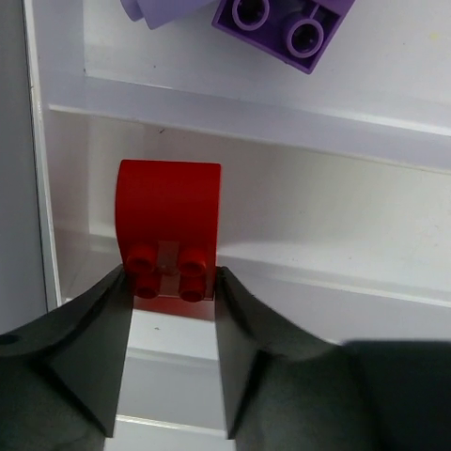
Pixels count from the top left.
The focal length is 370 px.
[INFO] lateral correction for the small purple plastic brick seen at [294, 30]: right: 3.5 cm
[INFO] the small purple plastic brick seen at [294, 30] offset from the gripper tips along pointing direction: 2.4 cm
